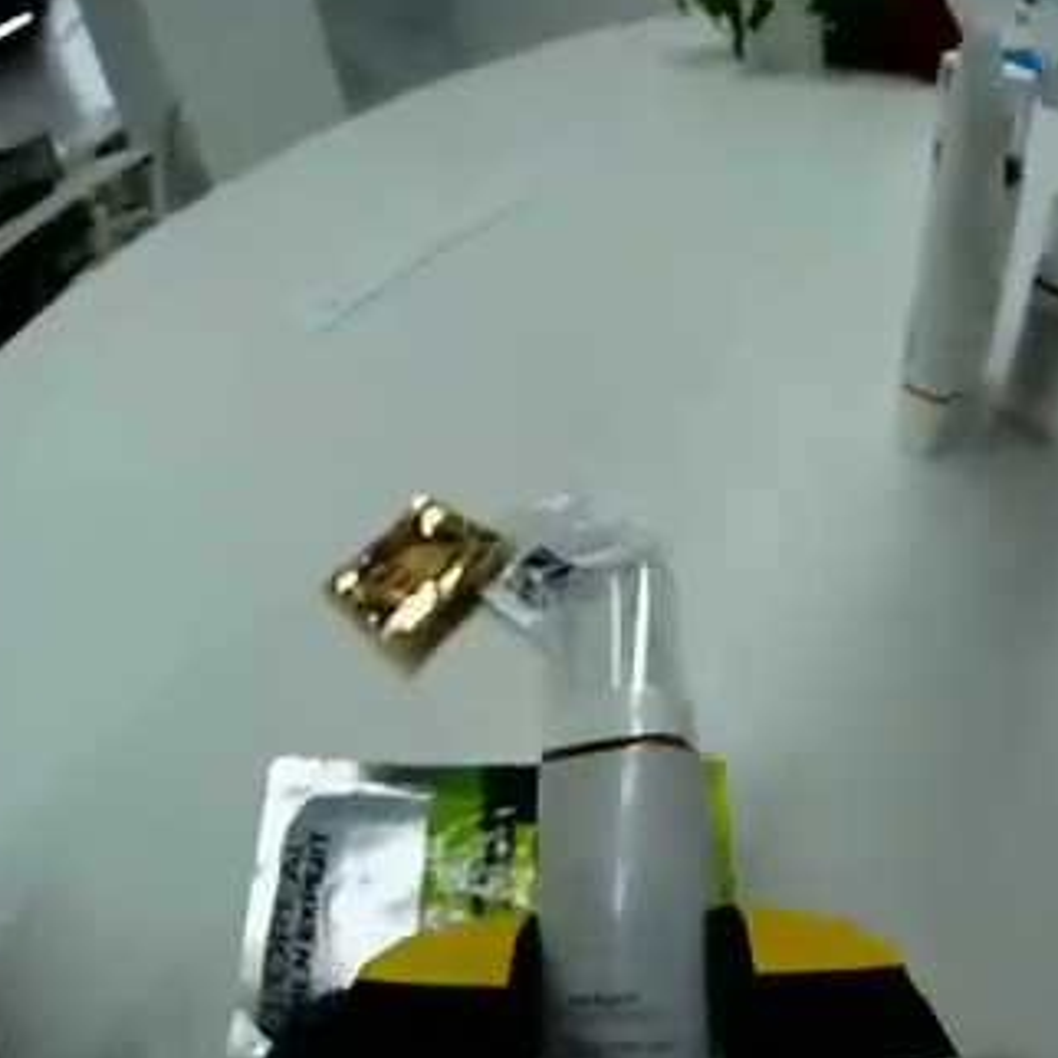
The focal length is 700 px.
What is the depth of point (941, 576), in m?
0.246
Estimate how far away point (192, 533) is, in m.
0.327
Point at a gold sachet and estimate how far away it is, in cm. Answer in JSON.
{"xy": [412, 586], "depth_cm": 27.9}
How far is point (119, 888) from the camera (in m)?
0.213
